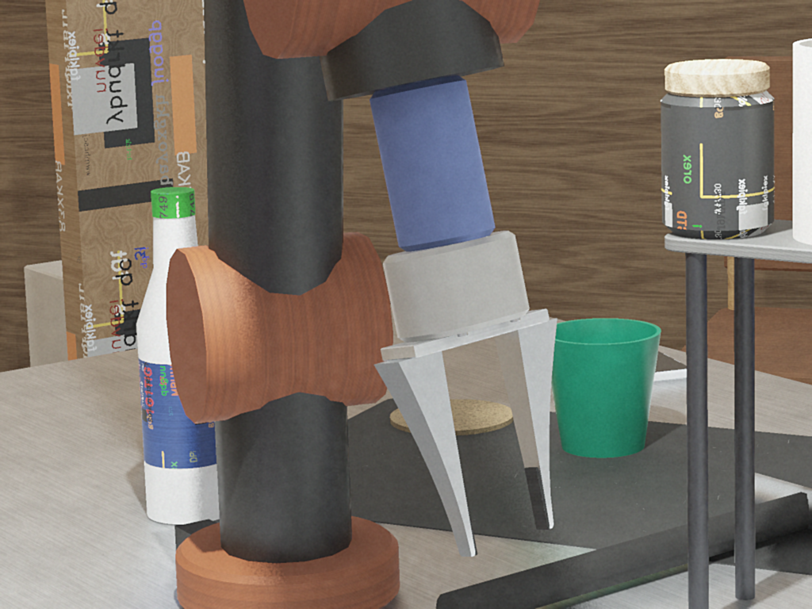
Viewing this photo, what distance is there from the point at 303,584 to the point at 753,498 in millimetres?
282

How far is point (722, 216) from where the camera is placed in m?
1.387

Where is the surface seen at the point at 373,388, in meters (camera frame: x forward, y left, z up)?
(1.487, 0.020, -0.051)

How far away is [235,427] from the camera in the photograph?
1482 millimetres

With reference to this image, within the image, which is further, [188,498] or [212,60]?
[188,498]

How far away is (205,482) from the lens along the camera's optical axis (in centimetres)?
168.8

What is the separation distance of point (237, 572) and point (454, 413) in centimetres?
49.9

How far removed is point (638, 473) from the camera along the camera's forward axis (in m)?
1.776

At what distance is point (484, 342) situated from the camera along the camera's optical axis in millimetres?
2213

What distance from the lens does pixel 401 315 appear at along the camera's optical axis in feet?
3.627

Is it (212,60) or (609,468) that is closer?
(212,60)

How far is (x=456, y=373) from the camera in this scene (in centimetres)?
210.3

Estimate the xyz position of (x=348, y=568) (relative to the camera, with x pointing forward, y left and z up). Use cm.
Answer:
(147.7, 3.5, -16.1)

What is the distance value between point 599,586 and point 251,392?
9.96 inches

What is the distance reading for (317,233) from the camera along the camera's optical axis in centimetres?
144.9

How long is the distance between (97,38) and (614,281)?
6.164 feet

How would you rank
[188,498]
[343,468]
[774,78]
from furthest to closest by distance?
[774,78] > [188,498] > [343,468]
